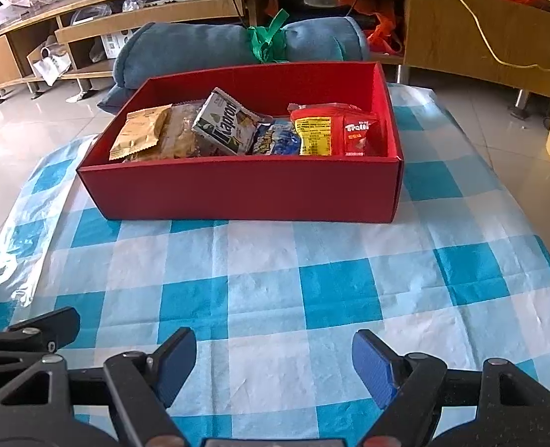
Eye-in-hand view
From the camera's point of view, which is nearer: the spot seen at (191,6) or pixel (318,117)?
Pixel (318,117).
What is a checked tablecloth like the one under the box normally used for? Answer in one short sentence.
It is normally used to cover and protect a table.
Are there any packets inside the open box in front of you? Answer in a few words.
Yes, there are several.
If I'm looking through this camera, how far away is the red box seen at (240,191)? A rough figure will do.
30 cm.
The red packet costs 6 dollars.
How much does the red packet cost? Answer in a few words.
6 dollars
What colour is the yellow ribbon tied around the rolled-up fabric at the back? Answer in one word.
Green
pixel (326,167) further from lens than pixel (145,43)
No.
